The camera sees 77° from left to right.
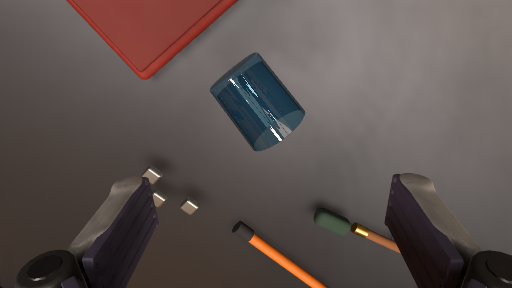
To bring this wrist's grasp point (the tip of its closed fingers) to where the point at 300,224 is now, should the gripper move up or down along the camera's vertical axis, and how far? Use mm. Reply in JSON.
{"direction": "down", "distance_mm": 68}

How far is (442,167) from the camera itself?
0.32 m

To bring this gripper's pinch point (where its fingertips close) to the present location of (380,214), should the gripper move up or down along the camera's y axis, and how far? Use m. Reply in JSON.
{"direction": "down", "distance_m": 0.054}

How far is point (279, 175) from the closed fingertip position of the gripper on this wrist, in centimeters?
20.2

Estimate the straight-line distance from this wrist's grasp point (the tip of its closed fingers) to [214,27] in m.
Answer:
0.19

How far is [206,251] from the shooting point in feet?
1.28

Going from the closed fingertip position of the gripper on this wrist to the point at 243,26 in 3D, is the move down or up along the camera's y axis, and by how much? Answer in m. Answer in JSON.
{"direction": "up", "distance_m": 0.121}

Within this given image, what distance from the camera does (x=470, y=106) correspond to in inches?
11.52

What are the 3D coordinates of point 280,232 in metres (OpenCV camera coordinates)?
(0.028, 0.101, 0.370)

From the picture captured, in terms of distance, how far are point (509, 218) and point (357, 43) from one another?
0.26m

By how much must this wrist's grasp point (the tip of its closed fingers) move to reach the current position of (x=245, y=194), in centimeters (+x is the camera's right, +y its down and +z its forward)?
(-1.7, 3.2, 21.4)

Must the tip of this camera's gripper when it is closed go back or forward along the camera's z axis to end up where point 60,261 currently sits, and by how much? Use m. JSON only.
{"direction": "back", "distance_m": 0.044}

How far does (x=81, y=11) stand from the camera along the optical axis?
0.852 feet

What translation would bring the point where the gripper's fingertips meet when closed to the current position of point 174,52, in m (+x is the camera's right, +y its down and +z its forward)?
(-0.074, -0.100, 0.138)

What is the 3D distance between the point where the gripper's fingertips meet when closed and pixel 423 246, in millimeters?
58

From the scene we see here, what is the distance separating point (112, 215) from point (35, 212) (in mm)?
342

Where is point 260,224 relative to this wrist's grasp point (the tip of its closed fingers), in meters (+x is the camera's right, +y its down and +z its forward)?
(0.000, 0.069, 0.232)

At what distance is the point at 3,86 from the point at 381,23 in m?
0.35

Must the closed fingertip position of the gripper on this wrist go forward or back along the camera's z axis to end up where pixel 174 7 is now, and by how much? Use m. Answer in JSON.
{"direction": "forward", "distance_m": 0.116}

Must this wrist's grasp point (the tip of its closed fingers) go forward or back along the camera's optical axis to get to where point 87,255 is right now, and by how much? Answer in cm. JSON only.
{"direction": "back", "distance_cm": 4.0}
